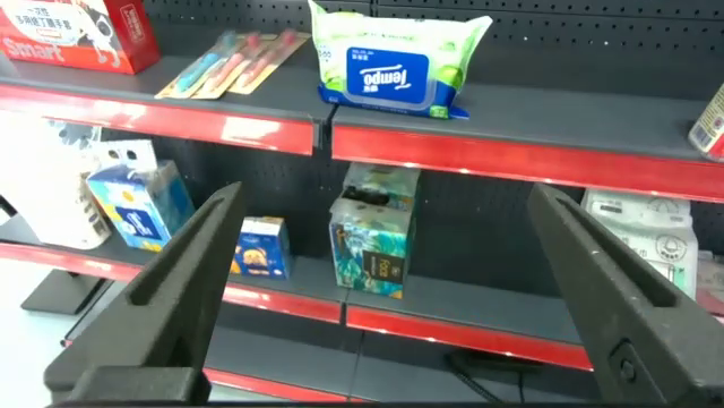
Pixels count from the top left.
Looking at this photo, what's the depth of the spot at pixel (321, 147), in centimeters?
That's 45.6 centimeters.

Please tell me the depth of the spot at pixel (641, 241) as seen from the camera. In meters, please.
It's roughly 0.689 meters from the lens.

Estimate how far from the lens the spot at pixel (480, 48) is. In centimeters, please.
Around 61.2 centimeters.

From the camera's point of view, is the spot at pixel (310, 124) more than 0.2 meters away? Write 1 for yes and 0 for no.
1

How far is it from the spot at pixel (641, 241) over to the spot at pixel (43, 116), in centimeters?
I'd say 98.7 centimeters.

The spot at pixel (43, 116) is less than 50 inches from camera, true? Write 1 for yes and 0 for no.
1

